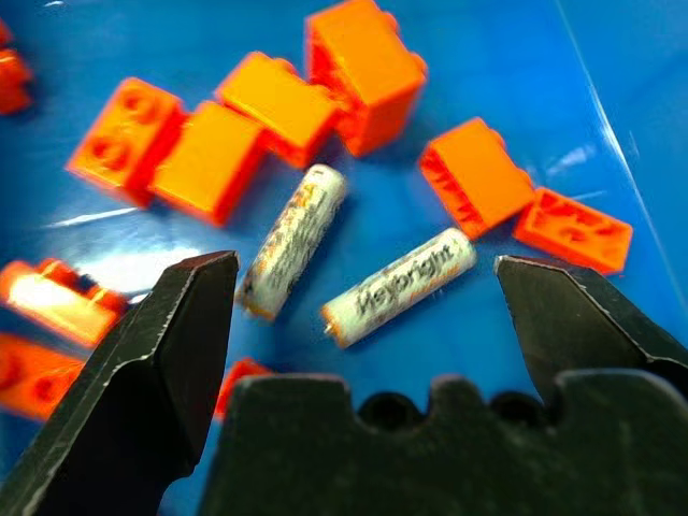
Query: If the battery at pixel (355,314)'s image x-coordinate (increasing rightward) were mistakenly reported using the orange block at pixel (560,226)'s, would the value be too small or too large? Return JSON.
Result: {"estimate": "too large"}
Query: Tapping the orange block at pixel (560,226) on its right side as the camera sees it: will that move the orange block at pixel (560,226) away from the battery at pixel (355,314)? Return JSON.
Result: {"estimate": "no"}
